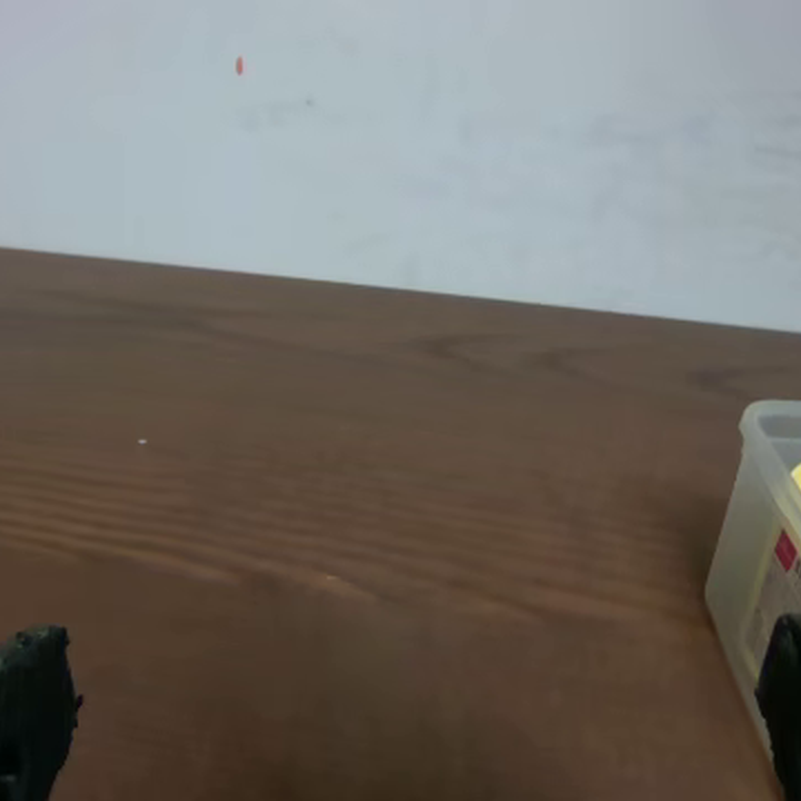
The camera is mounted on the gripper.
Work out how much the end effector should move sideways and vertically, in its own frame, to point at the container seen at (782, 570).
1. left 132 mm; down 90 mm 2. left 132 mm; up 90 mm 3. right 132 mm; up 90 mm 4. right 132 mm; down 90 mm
4
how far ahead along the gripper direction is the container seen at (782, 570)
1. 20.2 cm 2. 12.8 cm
2
